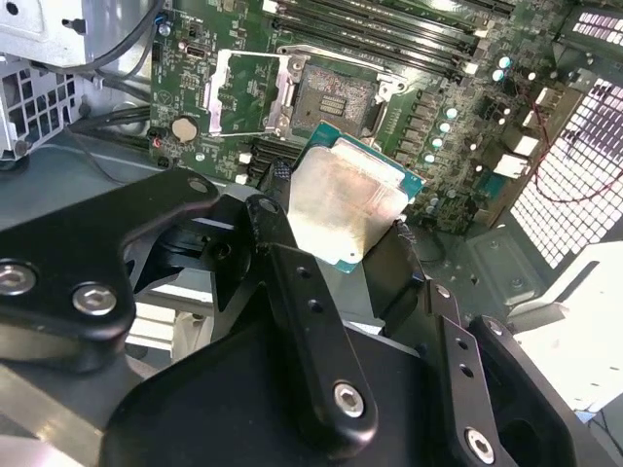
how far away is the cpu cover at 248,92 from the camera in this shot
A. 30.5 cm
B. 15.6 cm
A.
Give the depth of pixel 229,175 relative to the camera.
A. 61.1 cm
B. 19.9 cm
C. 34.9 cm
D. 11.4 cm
C.
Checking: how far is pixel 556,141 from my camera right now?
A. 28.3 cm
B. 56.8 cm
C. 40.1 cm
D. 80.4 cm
A.
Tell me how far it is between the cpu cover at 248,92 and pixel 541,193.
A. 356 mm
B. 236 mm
B.
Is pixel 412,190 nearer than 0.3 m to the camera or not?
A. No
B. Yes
B.
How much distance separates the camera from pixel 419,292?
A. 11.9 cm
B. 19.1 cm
A.
